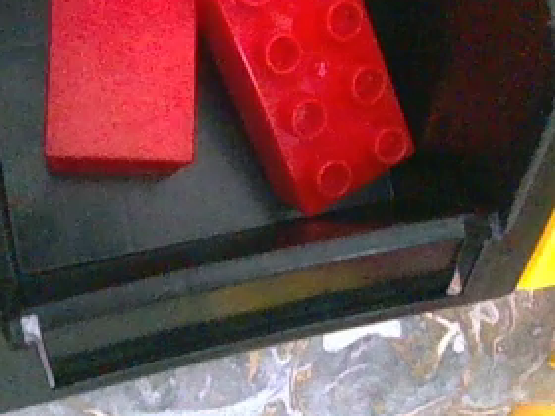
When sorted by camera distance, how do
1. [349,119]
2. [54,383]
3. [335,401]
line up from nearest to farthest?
[54,383] < [349,119] < [335,401]

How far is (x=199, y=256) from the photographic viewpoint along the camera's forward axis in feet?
0.56

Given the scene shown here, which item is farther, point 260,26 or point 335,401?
point 335,401

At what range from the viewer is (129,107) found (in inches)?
6.34

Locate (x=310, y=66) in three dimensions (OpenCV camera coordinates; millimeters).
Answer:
(7, -31, 173)

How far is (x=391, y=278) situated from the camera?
0.17 m

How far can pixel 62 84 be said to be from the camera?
15.7 centimetres

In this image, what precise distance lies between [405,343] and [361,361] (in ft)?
0.04

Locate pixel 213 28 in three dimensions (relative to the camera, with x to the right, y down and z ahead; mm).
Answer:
(-14, -40, 170)

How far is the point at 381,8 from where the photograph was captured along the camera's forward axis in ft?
0.64

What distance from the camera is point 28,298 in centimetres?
16.0

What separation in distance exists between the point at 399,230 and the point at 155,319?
53 millimetres

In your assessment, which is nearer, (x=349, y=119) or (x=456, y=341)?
(x=349, y=119)

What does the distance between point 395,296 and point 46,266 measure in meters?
0.08

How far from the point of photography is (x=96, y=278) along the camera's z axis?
0.557ft

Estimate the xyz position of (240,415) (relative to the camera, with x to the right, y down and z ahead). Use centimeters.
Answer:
(-1.0, 5.2, 19.9)

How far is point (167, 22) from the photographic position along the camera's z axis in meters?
0.16

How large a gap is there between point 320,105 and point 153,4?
4.2 cm

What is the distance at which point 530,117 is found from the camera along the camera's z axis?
0.15 m

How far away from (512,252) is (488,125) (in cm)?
2.8

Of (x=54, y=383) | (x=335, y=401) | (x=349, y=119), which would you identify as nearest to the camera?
(x=54, y=383)

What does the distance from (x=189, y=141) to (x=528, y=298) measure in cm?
11.0
